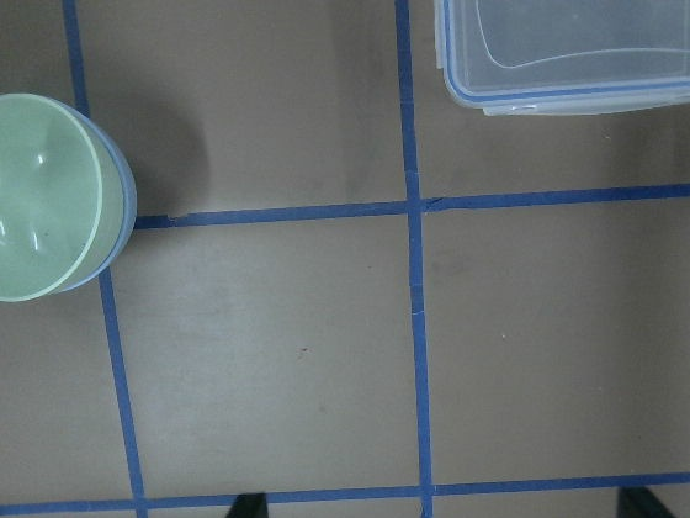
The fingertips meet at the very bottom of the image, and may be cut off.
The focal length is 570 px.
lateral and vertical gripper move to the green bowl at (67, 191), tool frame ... Left 0.262 m; up 0.106 m.
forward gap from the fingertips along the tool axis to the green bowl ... 0.284 m.
